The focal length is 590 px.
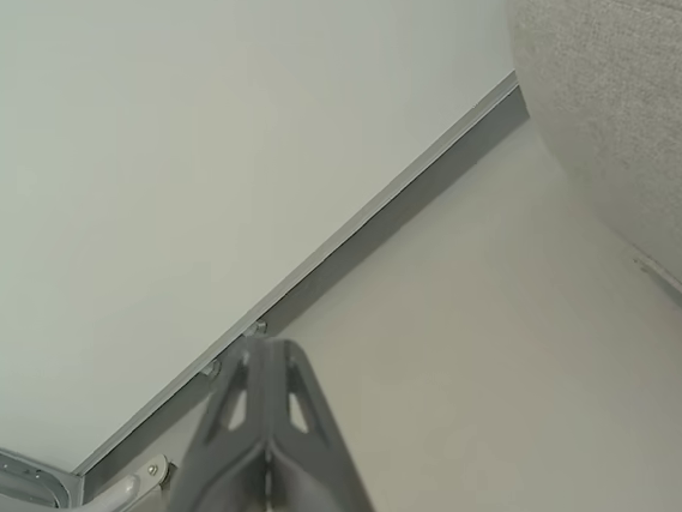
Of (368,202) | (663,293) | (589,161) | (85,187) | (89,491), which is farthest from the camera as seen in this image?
(89,491)

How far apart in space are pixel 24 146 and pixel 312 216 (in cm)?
33.7

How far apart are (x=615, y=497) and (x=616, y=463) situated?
2.7 cm

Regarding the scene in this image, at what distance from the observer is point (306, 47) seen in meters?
0.62

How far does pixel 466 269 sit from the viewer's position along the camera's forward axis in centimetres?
69.8

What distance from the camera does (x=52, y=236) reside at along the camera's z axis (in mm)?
650

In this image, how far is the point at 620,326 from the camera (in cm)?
55.2

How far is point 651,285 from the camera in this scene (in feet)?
1.82

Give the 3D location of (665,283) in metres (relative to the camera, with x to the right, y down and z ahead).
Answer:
(0.273, 0.025, 0.547)

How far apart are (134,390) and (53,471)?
0.724ft

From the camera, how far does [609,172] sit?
0.35 m

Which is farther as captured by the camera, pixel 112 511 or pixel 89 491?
pixel 89 491

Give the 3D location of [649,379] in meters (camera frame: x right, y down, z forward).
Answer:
(0.246, 0.101, 0.511)

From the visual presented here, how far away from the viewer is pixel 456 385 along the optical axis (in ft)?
2.04

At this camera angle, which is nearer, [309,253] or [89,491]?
[309,253]

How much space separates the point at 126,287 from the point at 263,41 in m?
0.34

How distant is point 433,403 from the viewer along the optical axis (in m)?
0.63

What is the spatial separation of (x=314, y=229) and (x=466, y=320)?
8.52 inches

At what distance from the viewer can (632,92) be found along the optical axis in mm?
288

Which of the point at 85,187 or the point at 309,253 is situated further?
the point at 309,253

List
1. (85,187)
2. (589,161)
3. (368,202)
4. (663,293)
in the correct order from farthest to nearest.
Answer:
(368,202) > (85,187) > (663,293) > (589,161)

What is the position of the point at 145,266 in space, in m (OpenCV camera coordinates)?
(-0.242, 0.013, 0.709)

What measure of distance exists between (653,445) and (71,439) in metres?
0.75
